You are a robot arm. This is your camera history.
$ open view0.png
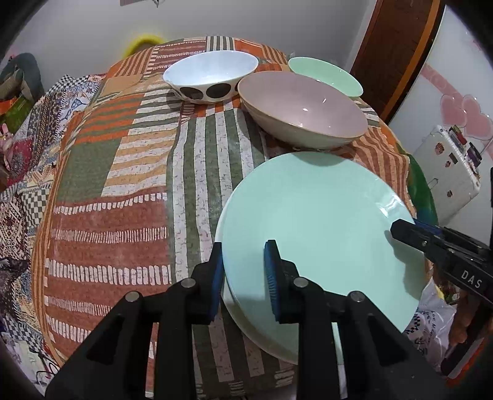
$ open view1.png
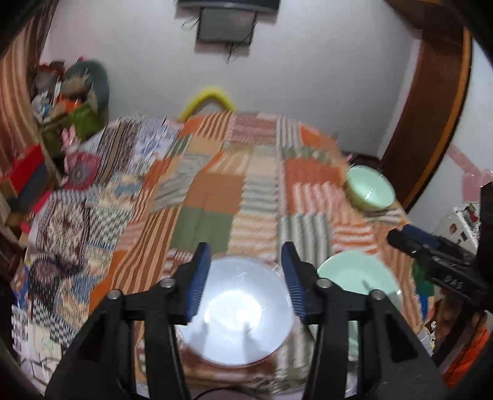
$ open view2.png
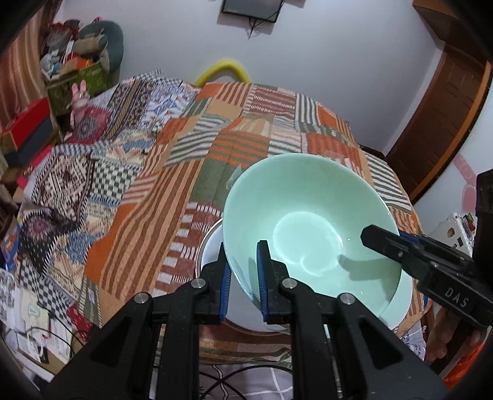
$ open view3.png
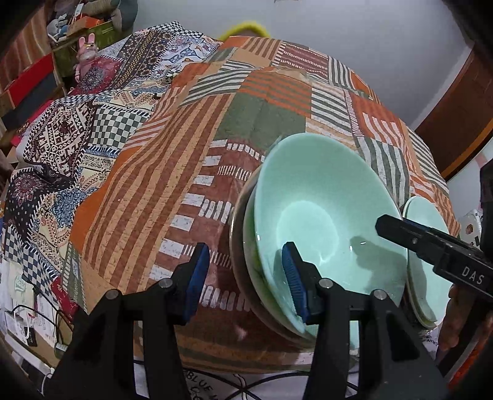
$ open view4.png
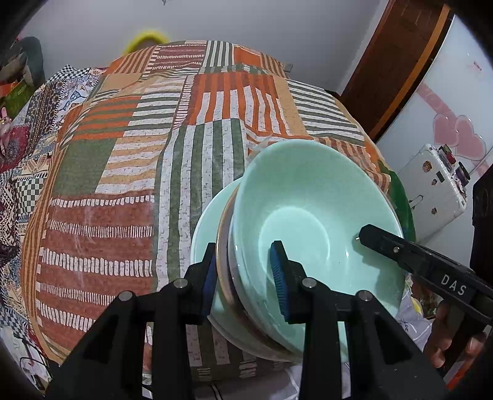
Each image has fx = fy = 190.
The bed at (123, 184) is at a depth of 18.5cm.
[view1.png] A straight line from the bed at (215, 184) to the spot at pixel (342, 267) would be 31.2cm long.
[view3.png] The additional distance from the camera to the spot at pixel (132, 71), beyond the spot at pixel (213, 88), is 18.5cm.
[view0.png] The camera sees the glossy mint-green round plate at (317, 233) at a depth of 14.5cm.
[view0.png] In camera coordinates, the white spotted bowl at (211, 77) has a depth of 27.3cm.
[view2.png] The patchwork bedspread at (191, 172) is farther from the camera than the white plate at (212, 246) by 14.2cm.
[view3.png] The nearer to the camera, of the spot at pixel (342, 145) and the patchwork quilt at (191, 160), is the spot at pixel (342, 145).
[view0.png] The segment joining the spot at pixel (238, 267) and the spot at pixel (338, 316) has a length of 6.5cm.
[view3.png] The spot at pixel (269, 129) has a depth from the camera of 21.5cm.
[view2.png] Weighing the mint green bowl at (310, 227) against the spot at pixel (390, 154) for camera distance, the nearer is the mint green bowl at (310, 227).
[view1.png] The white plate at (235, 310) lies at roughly 23.6cm from the camera.
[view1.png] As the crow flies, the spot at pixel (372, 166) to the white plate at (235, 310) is 242.0cm.
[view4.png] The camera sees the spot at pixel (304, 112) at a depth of 32.2cm.
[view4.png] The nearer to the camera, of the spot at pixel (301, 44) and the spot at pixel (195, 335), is the spot at pixel (195, 335).
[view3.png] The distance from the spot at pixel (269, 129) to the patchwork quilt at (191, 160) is 9.8cm.
